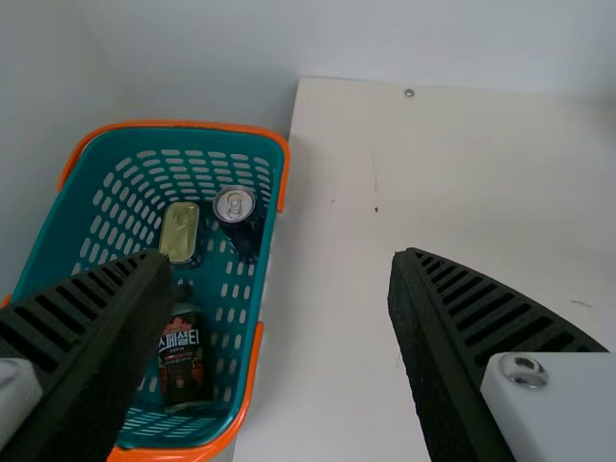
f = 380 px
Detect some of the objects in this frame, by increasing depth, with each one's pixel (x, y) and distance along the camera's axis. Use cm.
black soda can: [183, 371]; 47.1 cm
black soda can: [236, 210]; 47.5 cm
teal plastic basket: [113, 202]; 51.5 cm

